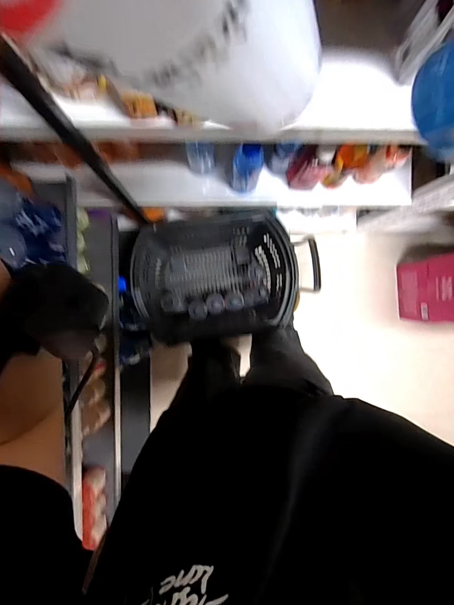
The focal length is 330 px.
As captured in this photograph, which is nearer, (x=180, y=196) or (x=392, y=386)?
(x=180, y=196)

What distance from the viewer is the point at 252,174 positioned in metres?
0.785

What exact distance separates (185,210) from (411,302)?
97.0 centimetres

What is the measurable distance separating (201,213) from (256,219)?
0.376 metres

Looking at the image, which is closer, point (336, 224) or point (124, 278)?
point (124, 278)

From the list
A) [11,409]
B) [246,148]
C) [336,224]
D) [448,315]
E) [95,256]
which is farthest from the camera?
[336,224]

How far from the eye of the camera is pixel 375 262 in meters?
1.457

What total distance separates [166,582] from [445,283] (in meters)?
1.232

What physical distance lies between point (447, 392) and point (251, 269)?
3.416 ft

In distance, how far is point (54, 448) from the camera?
0.826 ft

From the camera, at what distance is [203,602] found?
0.582ft

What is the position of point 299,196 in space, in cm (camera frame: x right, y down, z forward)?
(26.6, -38.8, 121.2)

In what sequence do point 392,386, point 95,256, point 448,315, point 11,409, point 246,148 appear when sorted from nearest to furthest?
point 11,409 → point 246,148 → point 95,256 → point 448,315 → point 392,386

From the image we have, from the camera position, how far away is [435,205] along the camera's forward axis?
931 millimetres

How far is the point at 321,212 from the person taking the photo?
119.9 centimetres

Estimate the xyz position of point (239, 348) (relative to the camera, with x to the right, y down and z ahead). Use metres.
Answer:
(0.048, 0.186, 1.324)

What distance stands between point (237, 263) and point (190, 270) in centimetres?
19.2

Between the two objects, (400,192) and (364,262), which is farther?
(364,262)

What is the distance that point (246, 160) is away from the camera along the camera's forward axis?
0.743 meters

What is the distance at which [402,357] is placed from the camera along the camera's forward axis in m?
1.468

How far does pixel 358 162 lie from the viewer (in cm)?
78.6

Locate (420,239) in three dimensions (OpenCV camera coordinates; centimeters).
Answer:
(82.5, -26.8, 140.6)

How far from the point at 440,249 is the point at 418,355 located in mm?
462
